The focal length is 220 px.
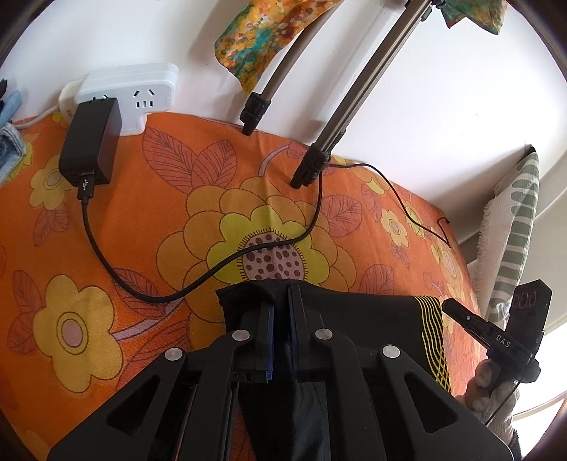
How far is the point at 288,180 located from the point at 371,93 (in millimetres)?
163

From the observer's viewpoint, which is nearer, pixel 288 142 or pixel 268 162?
pixel 268 162

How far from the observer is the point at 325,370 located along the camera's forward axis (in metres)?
0.064

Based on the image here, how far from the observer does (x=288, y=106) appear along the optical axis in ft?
0.763

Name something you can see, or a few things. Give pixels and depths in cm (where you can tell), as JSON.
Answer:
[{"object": "fuzzy orange floral bedspread", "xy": [142, 220], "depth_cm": 13.6}, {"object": "glossy black cable", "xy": [105, 263]}]

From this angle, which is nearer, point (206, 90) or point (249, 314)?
point (249, 314)

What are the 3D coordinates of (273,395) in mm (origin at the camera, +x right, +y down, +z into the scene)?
(-3, 90, 99)

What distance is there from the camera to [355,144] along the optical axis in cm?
29.8

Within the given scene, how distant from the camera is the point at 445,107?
0.225 meters

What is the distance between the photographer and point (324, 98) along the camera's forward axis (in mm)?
226

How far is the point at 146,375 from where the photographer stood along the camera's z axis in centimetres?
5.2

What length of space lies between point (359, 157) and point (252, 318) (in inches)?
12.49

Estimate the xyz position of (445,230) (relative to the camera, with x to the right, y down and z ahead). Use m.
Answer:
(0.426, -0.012, 0.440)

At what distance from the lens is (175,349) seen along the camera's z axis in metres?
0.067

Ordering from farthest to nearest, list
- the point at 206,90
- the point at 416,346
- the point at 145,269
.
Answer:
the point at 206,90 > the point at 416,346 > the point at 145,269

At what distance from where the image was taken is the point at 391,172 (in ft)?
1.184

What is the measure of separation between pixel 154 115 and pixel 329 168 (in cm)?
23.3

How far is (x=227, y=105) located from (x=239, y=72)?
6.1 cm
